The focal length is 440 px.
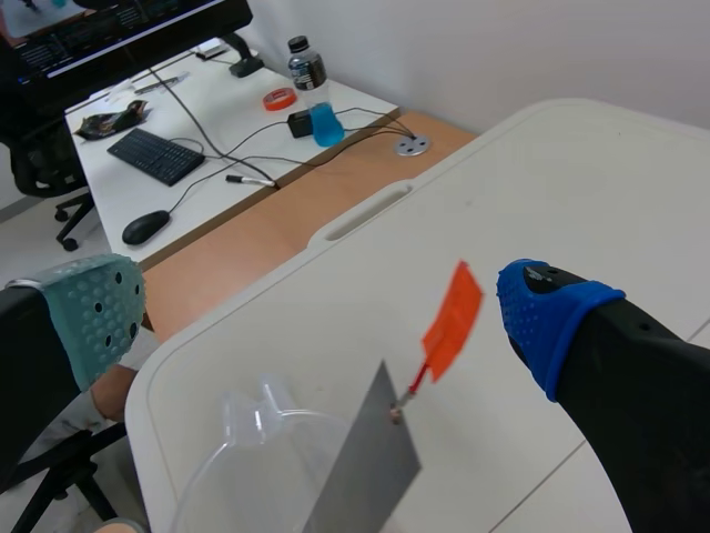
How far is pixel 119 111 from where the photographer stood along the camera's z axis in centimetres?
144.9

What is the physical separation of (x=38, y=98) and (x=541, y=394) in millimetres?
1281

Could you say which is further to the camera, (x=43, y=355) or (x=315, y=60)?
(x=315, y=60)

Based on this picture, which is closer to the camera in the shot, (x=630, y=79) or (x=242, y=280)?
(x=630, y=79)

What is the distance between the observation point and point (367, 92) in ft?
3.648

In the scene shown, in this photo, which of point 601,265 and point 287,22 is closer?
point 601,265

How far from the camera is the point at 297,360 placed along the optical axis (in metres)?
0.334

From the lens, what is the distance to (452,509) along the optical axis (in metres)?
0.240

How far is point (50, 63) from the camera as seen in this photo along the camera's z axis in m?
1.024

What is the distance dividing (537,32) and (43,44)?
1.084 meters

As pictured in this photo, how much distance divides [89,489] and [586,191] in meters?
1.556

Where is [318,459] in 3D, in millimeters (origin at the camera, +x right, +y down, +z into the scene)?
(-27, 123, 273)

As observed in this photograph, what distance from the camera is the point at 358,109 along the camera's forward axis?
1032 mm

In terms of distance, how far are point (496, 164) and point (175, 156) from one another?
2.930 feet

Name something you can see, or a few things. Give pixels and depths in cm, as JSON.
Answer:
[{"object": "orange handle", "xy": [454, 322], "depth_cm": 13.0}]

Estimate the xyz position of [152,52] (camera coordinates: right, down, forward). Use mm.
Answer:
(-541, -547, 1111)

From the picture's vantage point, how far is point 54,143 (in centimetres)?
194.9

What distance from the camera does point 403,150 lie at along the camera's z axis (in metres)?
0.893
